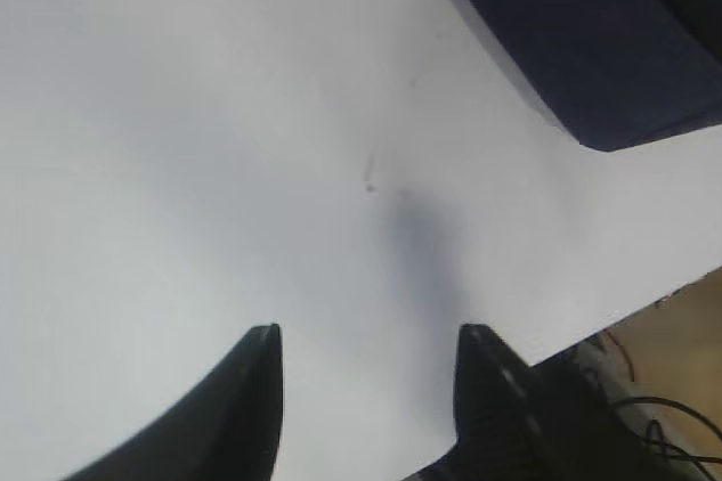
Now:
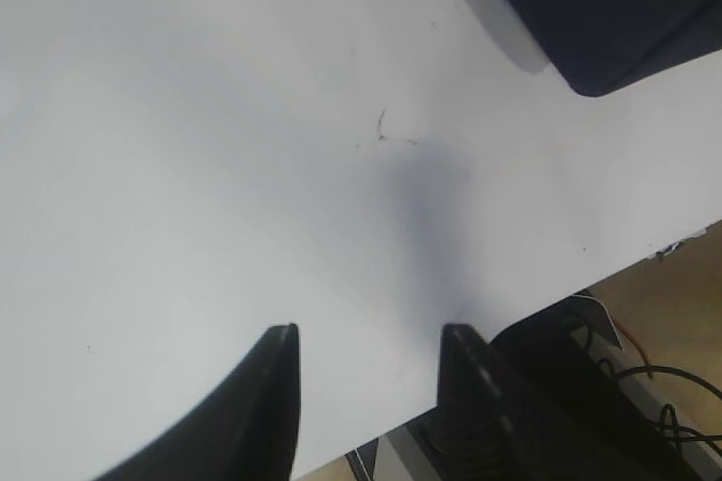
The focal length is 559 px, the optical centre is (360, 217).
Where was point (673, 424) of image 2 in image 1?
[660, 440]
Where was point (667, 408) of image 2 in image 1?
[654, 424]
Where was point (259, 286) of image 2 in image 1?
hidden
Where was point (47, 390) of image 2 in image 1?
[16, 461]
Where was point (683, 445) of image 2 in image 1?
[671, 461]
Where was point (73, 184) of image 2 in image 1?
[39, 242]
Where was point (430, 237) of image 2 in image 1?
[421, 291]
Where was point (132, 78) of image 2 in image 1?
[102, 127]
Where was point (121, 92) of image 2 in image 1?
[90, 143]
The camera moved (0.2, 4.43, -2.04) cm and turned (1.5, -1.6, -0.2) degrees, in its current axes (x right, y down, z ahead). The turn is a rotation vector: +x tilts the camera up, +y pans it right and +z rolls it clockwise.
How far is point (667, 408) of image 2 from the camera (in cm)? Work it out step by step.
Match in image 1: (654, 424)
Lens distortion: small
Without the rotation = (654, 424) rotated by (-1.5, 1.6, 0.2) degrees = (677, 445)
Shift in y = 445 - 408 = 37 px
Pixels from centre = 445 - 217 = 228 px
Depth = (focal length * move down - pixels from centre * move ahead) / shift = (559 * 4.43 - 228 * (-2.04)) / 37 = (2476.37 - (-465.12)) / 37 = 2941.49 / 37 = 79.5 cm
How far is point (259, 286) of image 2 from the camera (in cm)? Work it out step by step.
Match in image 1: hidden, so can't triangulate
Depth by eye: about 37.2 cm
